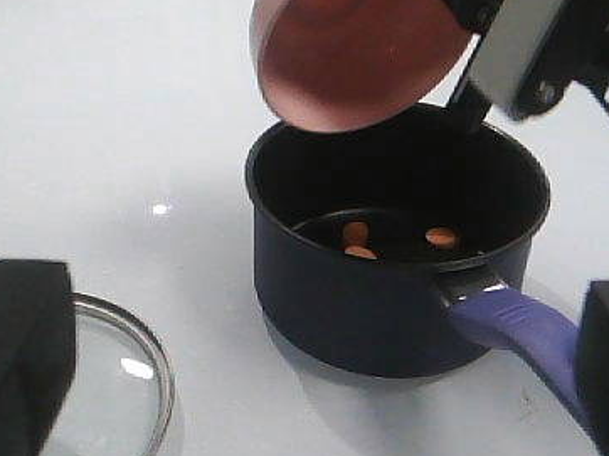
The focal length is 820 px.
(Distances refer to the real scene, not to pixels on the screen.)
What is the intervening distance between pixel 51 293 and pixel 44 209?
489mm

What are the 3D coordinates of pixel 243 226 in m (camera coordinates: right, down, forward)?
(-0.041, -0.001, 0.553)

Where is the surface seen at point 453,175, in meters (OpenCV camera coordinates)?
(0.093, -0.032, 0.514)

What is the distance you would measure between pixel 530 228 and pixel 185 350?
197 mm

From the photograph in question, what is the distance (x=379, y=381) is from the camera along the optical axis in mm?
446

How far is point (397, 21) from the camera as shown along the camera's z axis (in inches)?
17.98

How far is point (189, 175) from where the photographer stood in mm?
600

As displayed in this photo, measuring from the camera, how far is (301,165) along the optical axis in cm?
52.2

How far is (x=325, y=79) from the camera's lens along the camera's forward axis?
46.7 cm

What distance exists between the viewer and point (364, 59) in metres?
0.470

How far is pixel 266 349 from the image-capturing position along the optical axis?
46.6 centimetres

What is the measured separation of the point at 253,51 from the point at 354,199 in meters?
0.165

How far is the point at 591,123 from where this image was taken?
0.671m

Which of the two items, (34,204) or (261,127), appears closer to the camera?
(34,204)

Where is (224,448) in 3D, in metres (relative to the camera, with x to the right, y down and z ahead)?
(-0.038, 0.105, 0.416)

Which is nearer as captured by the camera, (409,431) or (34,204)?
(409,431)

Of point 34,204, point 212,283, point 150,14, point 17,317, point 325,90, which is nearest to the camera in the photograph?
point 17,317

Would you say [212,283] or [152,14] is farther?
[152,14]

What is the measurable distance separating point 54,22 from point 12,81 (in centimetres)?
12.7

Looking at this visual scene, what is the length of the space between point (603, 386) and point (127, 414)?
364 mm

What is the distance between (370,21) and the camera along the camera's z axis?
18.10 inches

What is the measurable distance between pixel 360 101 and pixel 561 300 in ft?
0.556

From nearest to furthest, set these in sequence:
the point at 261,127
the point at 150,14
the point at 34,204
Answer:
the point at 34,204, the point at 261,127, the point at 150,14
